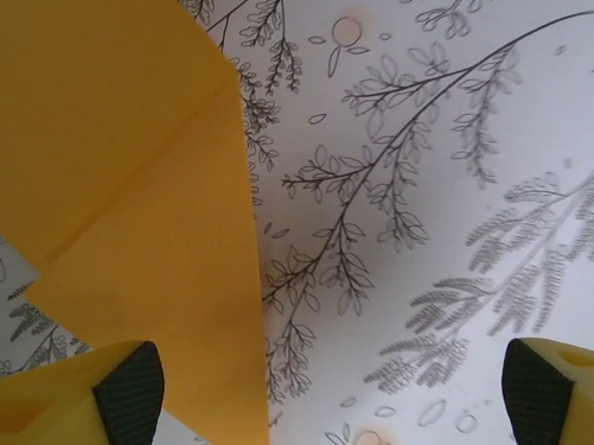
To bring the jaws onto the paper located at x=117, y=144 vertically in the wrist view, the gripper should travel 0.023 meters up.
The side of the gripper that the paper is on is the left.
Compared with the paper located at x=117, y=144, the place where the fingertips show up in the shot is lower.
